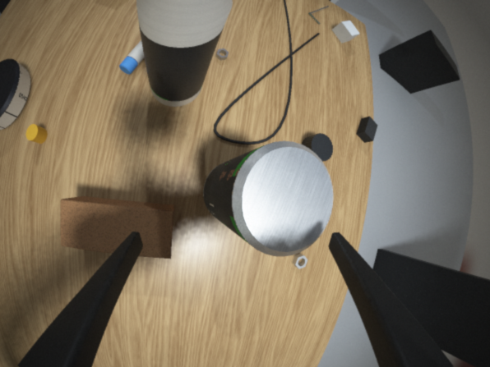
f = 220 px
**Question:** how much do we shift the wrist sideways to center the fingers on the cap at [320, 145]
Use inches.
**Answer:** 3.8 in to the right

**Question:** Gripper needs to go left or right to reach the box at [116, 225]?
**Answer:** left

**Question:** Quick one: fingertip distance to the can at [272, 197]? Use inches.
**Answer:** 1.2 in

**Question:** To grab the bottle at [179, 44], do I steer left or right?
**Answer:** left

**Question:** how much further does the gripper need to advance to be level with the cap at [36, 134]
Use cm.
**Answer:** 7.4 cm

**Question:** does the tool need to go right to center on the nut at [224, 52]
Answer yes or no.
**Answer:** no

